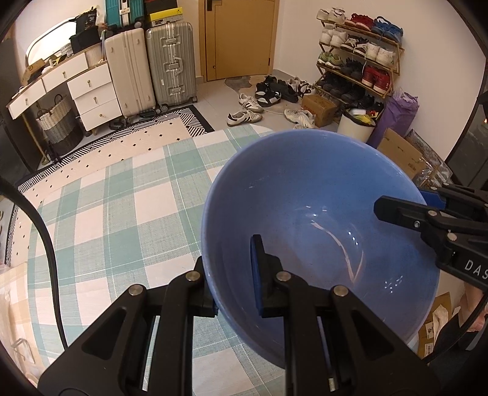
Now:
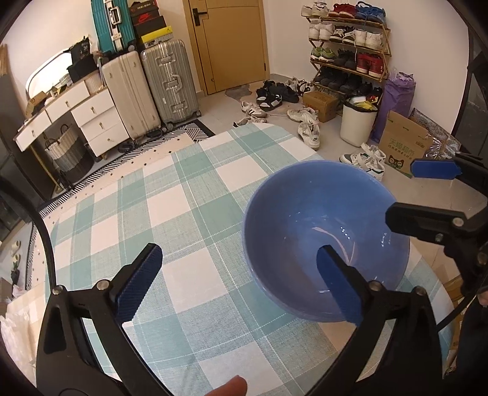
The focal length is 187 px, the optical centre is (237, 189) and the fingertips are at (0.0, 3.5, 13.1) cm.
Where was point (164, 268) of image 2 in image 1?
[147, 269]
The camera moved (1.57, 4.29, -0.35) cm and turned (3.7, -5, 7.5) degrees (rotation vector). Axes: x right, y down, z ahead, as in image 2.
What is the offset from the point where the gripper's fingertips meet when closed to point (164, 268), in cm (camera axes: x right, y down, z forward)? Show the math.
In image 1: (147, 269)
Lens distortion: too large to triangulate
Depth ≈ 30.8 cm
Right of the camera ≈ -13.7 cm
Down from the camera ≈ 14.9 cm
Offset = (right, down, depth) − fingertips = (-13.7, 14.9, 30.8) − (0.0, 3.5, 13.1) = (-13.7, 11.4, 17.7) cm
Is that point where the fingertips would close? no
